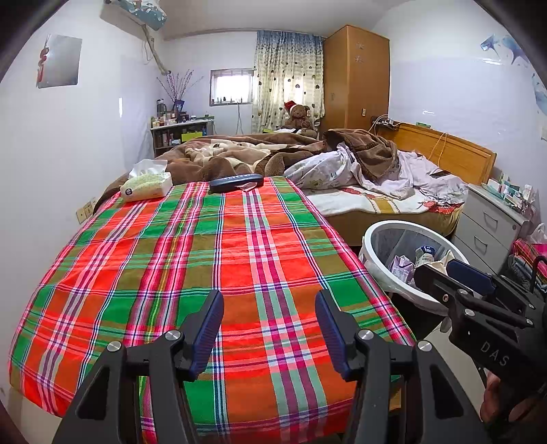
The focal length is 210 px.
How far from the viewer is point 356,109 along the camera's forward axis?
1.763 m

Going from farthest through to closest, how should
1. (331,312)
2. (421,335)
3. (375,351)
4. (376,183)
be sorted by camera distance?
1. (376,183)
2. (421,335)
3. (331,312)
4. (375,351)

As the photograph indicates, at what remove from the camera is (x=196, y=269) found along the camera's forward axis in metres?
0.277

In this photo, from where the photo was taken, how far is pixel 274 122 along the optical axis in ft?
7.989

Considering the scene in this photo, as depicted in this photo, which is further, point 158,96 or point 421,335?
point 158,96

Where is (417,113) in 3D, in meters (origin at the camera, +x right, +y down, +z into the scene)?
(1.364, -1.179, 1.343)

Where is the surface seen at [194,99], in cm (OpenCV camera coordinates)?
(-98.9, -181.7, 214.7)

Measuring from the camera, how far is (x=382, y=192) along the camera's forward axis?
88.3 cm

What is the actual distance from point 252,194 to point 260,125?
7.660ft

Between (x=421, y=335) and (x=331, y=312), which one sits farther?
(x=421, y=335)

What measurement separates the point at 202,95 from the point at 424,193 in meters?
2.664

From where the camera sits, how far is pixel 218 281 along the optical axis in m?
0.259

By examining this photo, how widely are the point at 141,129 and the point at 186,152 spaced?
1334 millimetres

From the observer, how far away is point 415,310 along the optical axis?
0.239 metres

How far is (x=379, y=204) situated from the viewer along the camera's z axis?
786mm

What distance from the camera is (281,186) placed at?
558mm

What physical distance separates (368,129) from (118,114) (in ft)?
8.034

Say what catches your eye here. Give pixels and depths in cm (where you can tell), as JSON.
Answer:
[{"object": "white bin", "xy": [373, 239]}, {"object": "dark case", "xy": [236, 181], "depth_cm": 52.0}, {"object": "purple carton", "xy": [401, 265], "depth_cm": 30.9}, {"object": "tissue pack", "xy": [147, 183], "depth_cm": 47.2}, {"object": "plaid cloth", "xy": [191, 260], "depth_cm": 29.1}]
